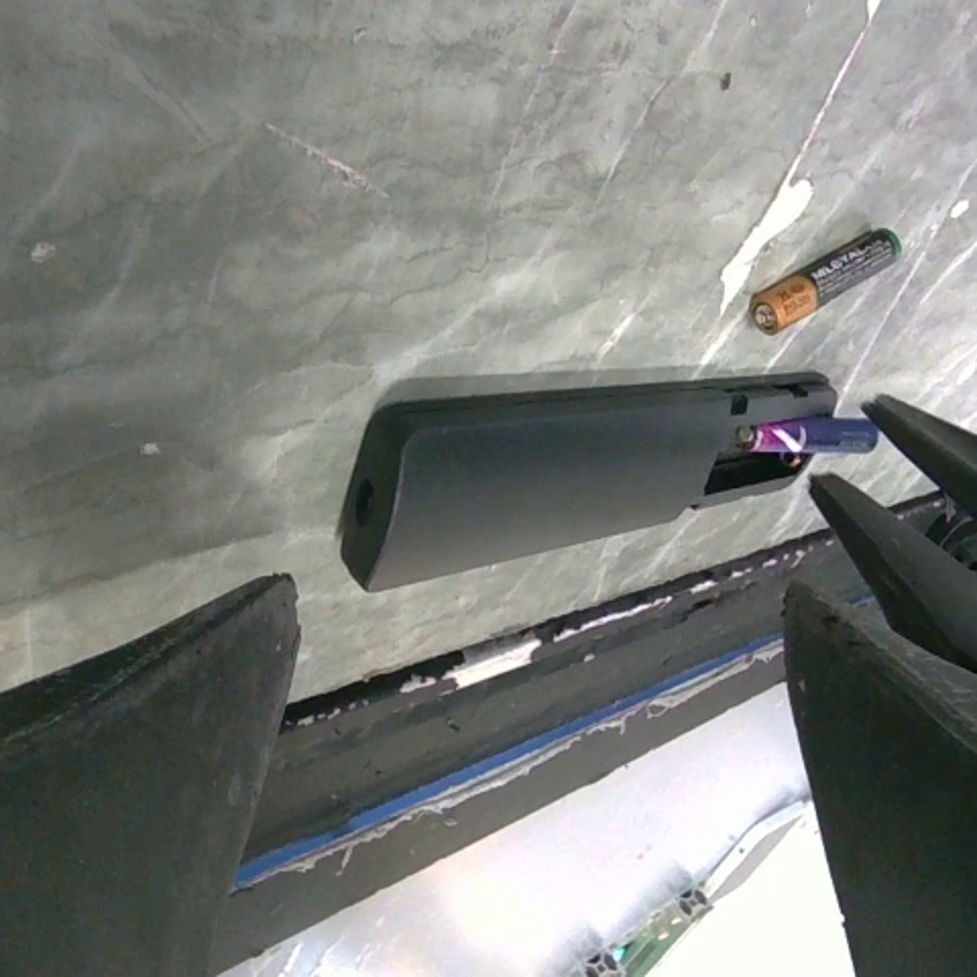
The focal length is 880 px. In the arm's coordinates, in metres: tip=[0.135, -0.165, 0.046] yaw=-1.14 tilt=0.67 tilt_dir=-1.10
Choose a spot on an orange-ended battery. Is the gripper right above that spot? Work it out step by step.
Orange-ended battery: at (841, 269)
Spot straight below the gripper: (442, 492)
Gap right in the image ~ 0.113 m
Gap up in the image ~ 0.001 m
Image right, in the arm's axes = (cos(yaw), sin(yaw)) = (cos(-1.14), sin(-1.14)) = (0.418, -0.909)
Image up, in the arm's axes = (-sin(yaw), cos(yaw)) = (0.909, 0.418)
Move = gap right * image right + gap up * image up = 0.113 * (0.418, -0.909) + 0.001 * (0.909, 0.418) = (0.048, -0.102) m
New position = tip + move = (0.135, -0.165) + (0.048, -0.102) = (0.183, -0.267) m
Length of the move = sqrt(0.048**2 + (-0.102)**2) = 0.113 m
Lined up (within 0.02 m)? 0.113 >= 0.02, so no
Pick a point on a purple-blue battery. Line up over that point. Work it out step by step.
Purple-blue battery: at (811, 436)
Spot straight below the gripper: (442, 492)
Gap right in the image ~ 0.110 m
Gap up in the image ~ -0.048 m (as if seen from straight overhead; perspective puts the point's pixel above the landing spot)
Image right, in the arm's axes = (cos(yaw), sin(yaw)) = (cos(-1.14), sin(-1.14)) = (0.418, -0.909)
Image up, in the arm's axes = (-sin(yaw), cos(yaw)) = (0.909, 0.418)
Move = gap right * image right + gap up * image up = 0.110 * (0.418, -0.909) + (-0.048) * (0.909, 0.418) = (0.002, -0.120) m
New position = tip + move = (0.135, -0.165) + (0.002, -0.120) = (0.137, -0.285) m
Length of the move = sqrt(0.002**2 + (-0.120)**2) = 0.120 m
Lined up to begin with (within 0.02 m)? 0.120 >= 0.02, so no
